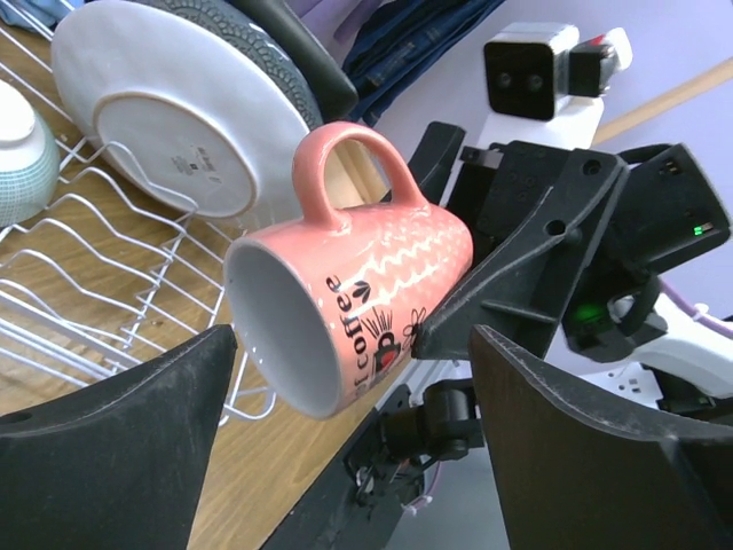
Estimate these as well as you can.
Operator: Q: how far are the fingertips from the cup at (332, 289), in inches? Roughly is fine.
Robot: 1 inch.
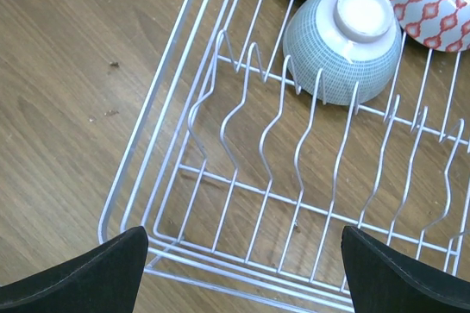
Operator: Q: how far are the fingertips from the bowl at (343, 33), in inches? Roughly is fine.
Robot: 8 inches.
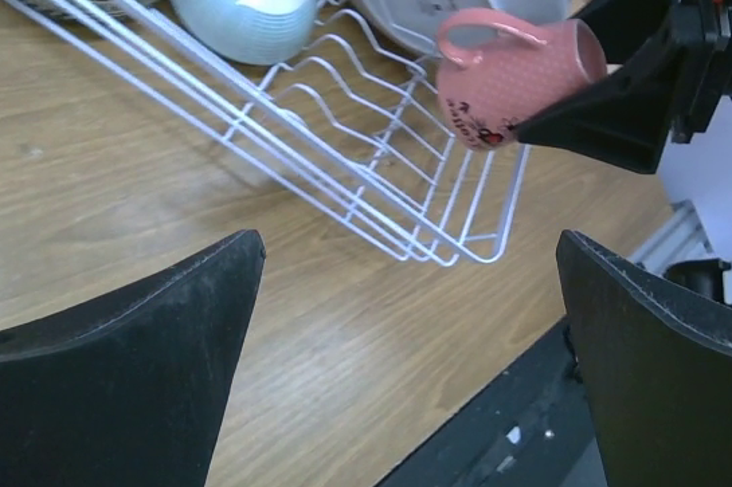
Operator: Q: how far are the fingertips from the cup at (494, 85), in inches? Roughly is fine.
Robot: 7 inches.
